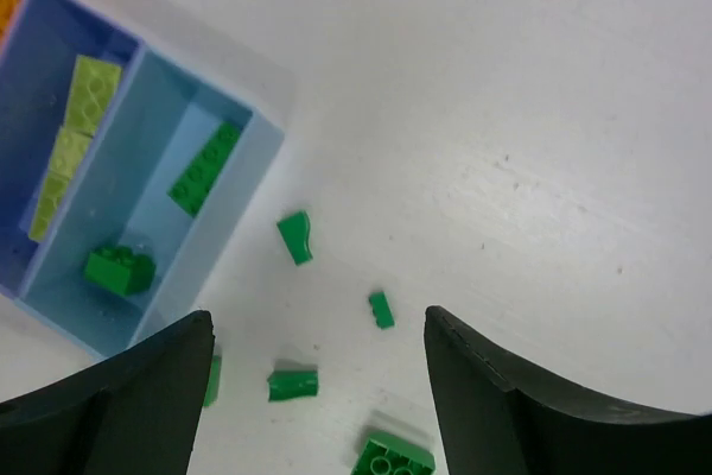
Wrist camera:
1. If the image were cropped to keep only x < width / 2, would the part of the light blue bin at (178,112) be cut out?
no
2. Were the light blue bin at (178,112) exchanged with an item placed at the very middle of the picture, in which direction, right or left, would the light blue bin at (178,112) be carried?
right
